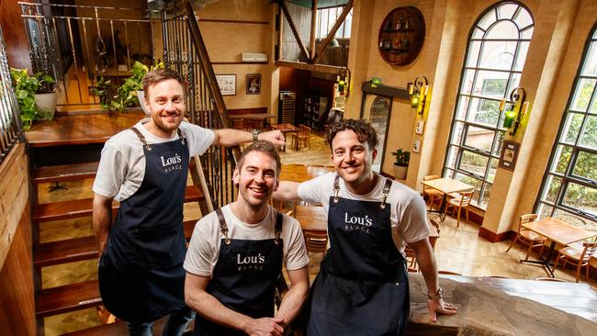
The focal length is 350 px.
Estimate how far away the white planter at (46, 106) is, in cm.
350.4
